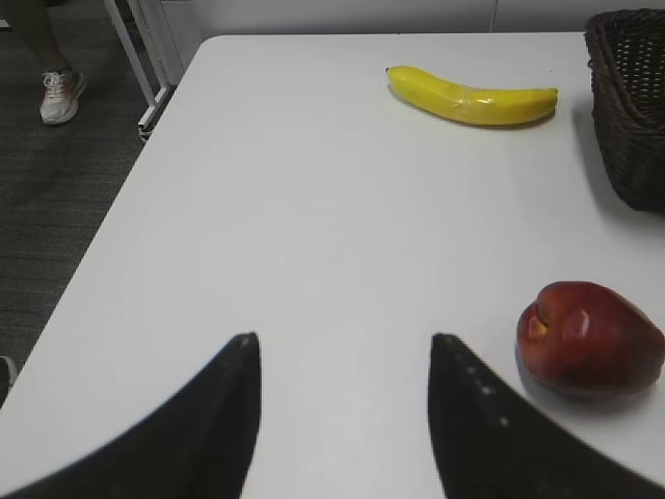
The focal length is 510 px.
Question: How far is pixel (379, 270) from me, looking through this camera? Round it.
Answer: 40 centimeters

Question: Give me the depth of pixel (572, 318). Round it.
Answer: 29 centimeters

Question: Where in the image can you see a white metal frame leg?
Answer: (134, 55)

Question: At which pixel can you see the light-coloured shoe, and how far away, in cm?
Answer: (59, 93), 171 centimeters

